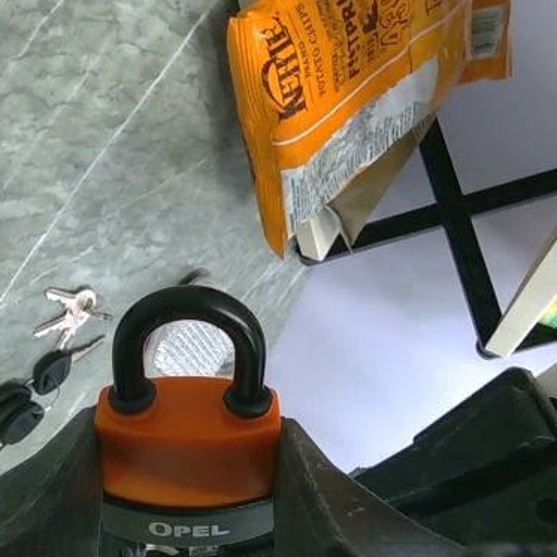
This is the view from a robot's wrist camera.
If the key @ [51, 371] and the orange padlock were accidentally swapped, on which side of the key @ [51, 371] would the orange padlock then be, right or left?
left
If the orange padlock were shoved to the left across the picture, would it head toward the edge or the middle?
the edge
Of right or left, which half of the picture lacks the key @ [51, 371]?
right
